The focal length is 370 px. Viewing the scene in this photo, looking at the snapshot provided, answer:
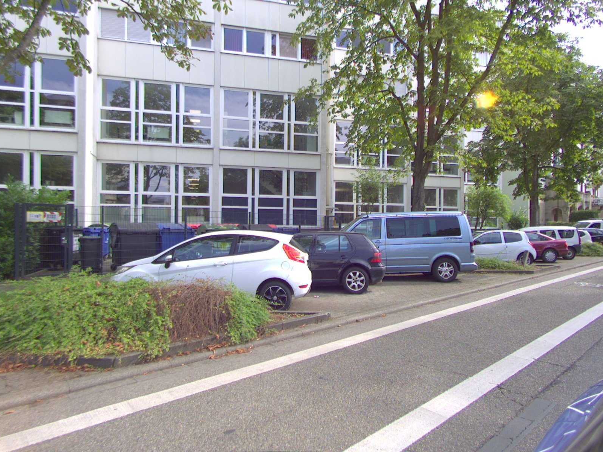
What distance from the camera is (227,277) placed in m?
6.58

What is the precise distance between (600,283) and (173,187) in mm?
15944

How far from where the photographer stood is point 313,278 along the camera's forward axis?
7433 mm

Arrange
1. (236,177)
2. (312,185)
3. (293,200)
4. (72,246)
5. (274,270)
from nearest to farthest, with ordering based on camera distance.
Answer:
(274,270) < (72,246) < (293,200) < (312,185) < (236,177)

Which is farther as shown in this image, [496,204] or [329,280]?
[496,204]

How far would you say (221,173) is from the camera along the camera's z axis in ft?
58.7

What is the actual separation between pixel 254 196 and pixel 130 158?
6.00m

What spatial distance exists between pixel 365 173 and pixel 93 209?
536 inches

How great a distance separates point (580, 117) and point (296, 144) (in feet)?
49.8

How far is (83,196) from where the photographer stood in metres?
14.6

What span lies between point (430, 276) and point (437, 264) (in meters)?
1.04

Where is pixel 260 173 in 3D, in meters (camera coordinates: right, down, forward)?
(-2.33, -2.86, 20.81)

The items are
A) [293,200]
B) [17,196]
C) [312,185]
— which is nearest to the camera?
[17,196]

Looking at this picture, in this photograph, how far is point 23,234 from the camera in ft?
29.6

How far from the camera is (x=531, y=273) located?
41.1 ft

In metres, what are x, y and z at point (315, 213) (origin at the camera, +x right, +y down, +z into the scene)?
(0.68, -0.64, 19.34)

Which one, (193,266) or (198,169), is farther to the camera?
(198,169)

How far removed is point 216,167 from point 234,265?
12.0 metres

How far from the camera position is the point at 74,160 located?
48.0 ft

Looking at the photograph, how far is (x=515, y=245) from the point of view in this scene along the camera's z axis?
15418 millimetres

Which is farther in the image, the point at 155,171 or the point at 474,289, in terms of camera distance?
the point at 155,171

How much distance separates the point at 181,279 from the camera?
227 inches

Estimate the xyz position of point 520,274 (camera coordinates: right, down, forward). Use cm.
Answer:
(679, 145, 1207)
